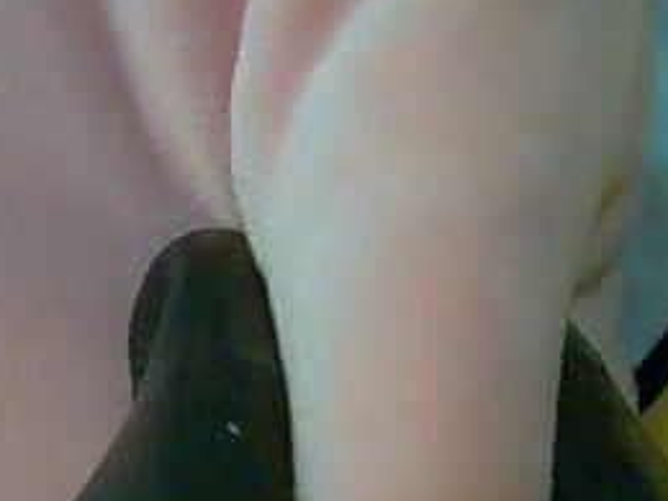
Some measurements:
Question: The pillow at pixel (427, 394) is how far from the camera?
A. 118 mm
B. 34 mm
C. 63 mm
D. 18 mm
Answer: C.

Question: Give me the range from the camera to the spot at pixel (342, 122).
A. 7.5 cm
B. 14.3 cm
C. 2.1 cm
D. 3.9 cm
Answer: A.

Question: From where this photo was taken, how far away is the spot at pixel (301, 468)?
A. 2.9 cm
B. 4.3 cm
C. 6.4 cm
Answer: C.

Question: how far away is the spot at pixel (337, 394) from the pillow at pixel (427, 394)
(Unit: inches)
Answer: 0.2 in

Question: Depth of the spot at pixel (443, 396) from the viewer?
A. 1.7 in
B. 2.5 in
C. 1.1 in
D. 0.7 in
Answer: B.

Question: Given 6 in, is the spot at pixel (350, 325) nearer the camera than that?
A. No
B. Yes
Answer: B.

